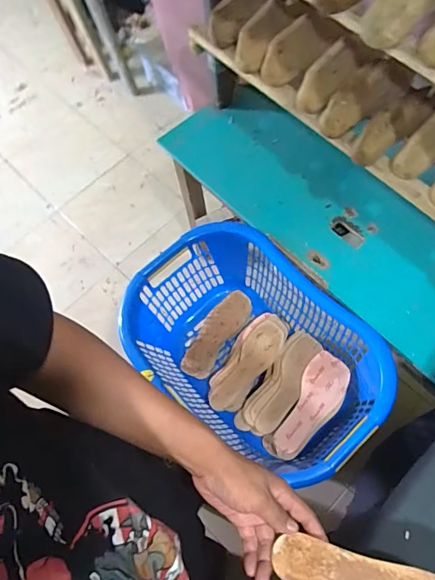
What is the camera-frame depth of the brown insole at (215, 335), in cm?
111.5
